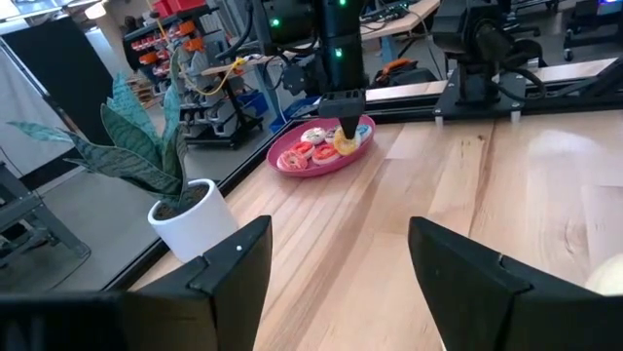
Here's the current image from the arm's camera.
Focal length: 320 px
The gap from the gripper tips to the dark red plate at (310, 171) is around 15.1 inches.
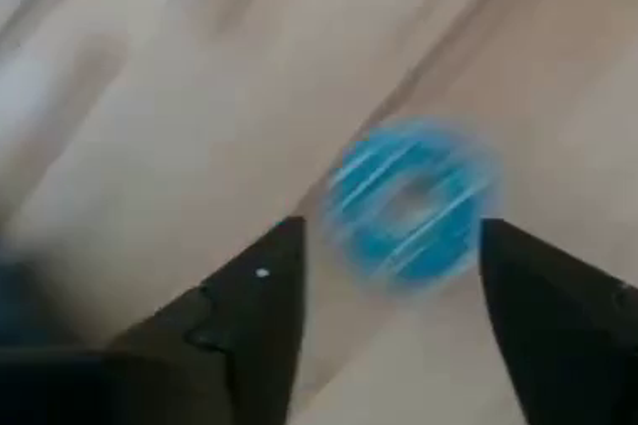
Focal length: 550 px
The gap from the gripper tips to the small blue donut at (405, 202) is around 1.9 inches.
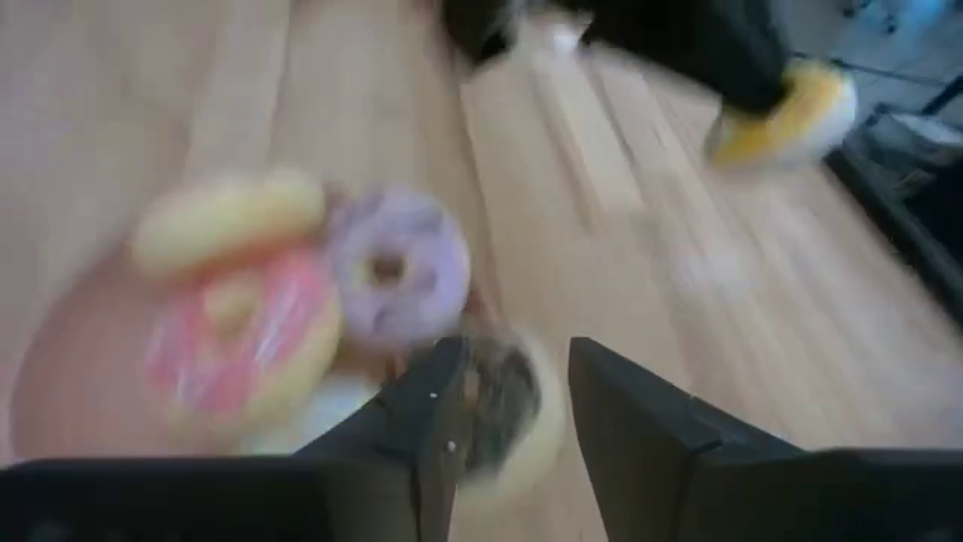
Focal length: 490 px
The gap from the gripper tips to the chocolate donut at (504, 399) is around 2.8 inches.
